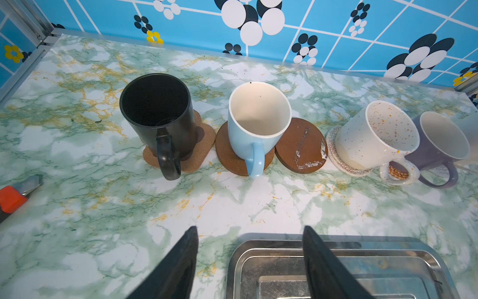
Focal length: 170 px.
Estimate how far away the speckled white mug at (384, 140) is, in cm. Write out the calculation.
True size ≈ 10.5 cm
Opposite edges: (372, 168), (399, 108)
Size in the image = sqrt((399 - 372)^2 + (168 - 108)^2) = 66 px
Distance = focal length * true size / size in the image = 170 * 10.5 / 66 = 27.0 cm
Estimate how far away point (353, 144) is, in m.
0.284
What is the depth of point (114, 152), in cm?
27.1
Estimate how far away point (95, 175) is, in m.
0.252
